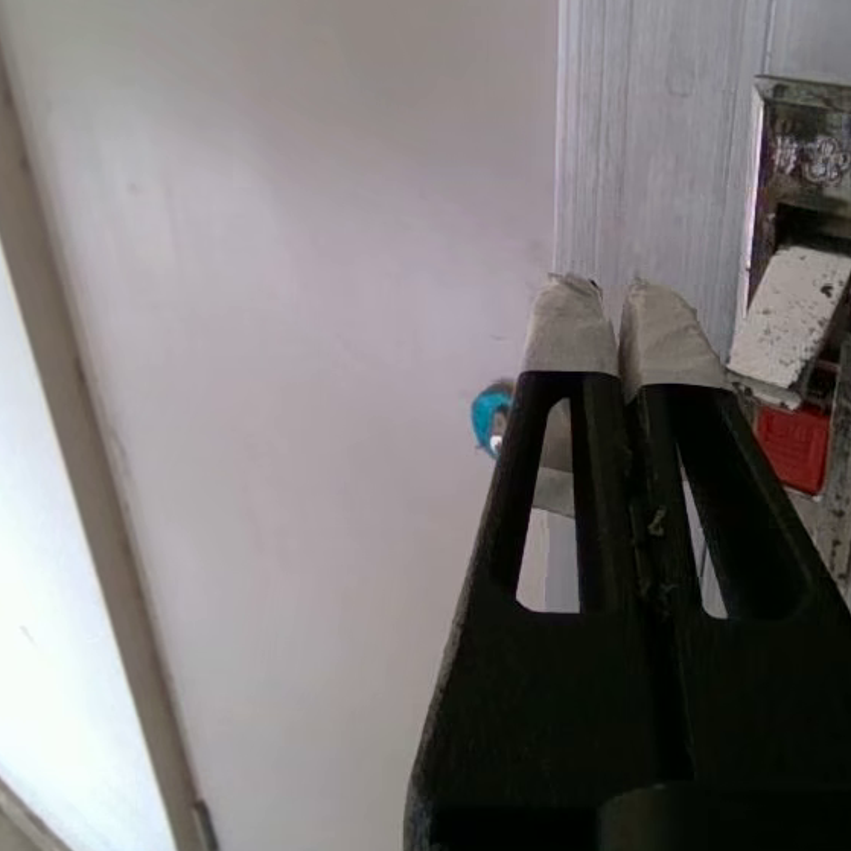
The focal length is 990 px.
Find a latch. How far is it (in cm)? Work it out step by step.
Position in the image: (819, 325)
Endpoints: (755, 391), (819, 249)
Span in the image = √((819 - 755)² + (391 - 249)²) = 156 px
Physical span ≈ 2.8 cm
Depth = focal length × physical span / span in the image = 990 × 2.8 / 156 = 17.8 cm
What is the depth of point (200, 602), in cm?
95.8
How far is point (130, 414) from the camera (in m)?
0.893
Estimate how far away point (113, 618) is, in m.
1.038
